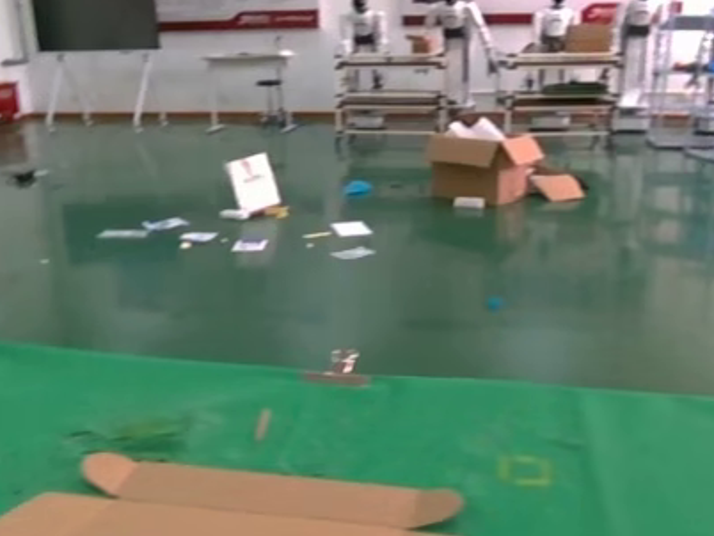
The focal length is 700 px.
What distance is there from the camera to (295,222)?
13.586 feet

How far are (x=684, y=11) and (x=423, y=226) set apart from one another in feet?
13.15

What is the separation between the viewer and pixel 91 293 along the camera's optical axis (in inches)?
122.49

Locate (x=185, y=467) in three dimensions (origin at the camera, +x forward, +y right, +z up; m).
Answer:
(0.581, -0.142, -0.166)

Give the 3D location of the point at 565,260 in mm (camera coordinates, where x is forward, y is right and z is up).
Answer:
(3524, 1063, 41)

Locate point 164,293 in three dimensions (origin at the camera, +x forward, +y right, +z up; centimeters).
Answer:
(311.1, -85.5, -11.4)

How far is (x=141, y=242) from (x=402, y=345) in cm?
185.1

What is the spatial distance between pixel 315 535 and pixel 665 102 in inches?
269.29

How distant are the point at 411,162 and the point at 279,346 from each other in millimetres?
3328

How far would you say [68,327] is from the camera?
275.8 centimetres

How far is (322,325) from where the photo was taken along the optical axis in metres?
2.79

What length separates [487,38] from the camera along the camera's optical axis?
661.4 centimetres

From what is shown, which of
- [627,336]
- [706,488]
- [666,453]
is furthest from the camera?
[627,336]

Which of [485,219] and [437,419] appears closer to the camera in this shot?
[437,419]

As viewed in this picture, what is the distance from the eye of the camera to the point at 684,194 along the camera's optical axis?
189.37 inches

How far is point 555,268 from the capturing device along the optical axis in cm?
341.3

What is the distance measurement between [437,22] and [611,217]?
10.601 feet

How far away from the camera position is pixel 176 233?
395.6cm

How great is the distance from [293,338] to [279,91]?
4.76 metres

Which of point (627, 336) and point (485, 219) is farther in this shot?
point (485, 219)

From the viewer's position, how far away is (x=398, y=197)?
466.2cm

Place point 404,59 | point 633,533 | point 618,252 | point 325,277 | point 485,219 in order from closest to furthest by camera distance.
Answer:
1. point 633,533
2. point 325,277
3. point 618,252
4. point 485,219
5. point 404,59

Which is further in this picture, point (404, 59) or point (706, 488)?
point (404, 59)
